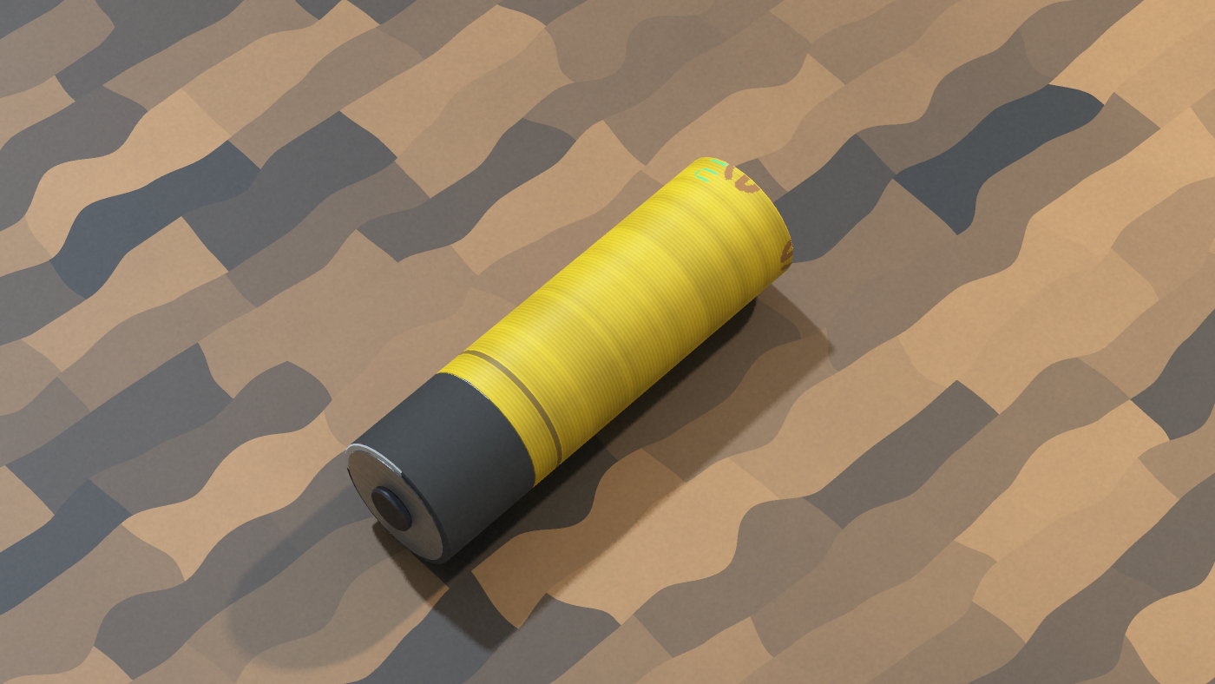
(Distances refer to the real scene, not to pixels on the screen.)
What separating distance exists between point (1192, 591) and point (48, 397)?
166 mm

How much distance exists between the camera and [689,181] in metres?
0.481

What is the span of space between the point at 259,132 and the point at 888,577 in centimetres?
12.2

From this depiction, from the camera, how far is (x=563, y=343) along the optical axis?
464 millimetres

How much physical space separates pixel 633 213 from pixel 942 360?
50mm

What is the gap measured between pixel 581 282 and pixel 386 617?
0.054 m

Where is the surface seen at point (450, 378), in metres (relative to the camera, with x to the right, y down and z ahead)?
(-0.022, 0.005, 0.462)

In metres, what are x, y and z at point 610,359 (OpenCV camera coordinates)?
(0.000, 0.002, 0.466)

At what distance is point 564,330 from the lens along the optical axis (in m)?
0.465

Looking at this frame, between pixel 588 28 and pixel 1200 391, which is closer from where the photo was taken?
pixel 1200 391

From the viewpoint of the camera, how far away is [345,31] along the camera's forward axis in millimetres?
523

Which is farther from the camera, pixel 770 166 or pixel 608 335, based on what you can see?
pixel 770 166

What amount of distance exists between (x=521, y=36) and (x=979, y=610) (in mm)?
122

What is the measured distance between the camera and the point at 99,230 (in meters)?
0.501

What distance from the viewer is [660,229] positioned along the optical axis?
475 millimetres

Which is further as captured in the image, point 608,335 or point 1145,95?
point 1145,95

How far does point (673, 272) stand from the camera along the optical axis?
1.548ft

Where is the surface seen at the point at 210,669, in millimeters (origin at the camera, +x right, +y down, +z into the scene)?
(-55, 45, 459)

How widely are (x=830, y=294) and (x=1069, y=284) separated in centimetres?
3.6

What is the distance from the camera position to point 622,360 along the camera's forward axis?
1.533 feet

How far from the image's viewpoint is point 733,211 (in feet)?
1.566
